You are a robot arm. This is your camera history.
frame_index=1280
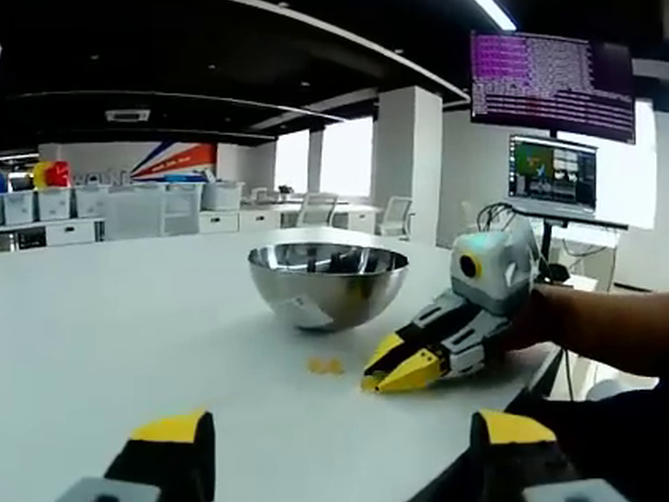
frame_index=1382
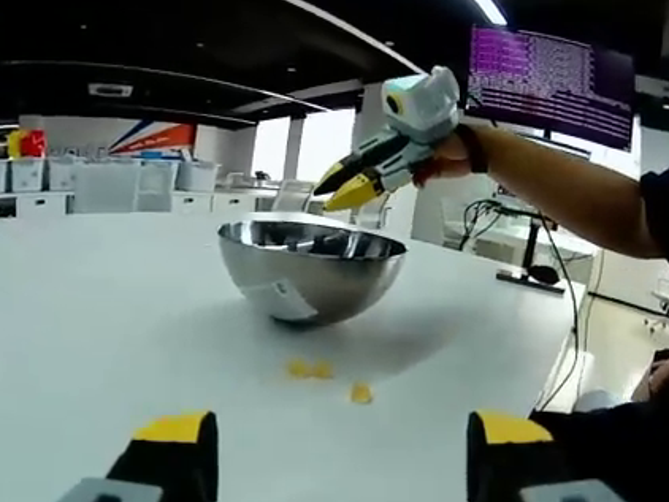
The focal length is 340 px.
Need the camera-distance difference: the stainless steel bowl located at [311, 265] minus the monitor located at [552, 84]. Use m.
-0.56 metres
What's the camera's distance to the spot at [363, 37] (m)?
3.21 metres
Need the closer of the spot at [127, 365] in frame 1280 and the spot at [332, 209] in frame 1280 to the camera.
the spot at [127, 365] in frame 1280
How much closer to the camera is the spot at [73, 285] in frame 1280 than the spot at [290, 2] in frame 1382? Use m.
2.06 metres
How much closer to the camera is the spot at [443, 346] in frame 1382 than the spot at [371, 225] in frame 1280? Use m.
3.45 metres
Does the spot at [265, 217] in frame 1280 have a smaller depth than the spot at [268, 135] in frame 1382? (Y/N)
Y
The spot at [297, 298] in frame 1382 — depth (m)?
0.27 metres
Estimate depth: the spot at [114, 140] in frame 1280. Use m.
6.00 metres
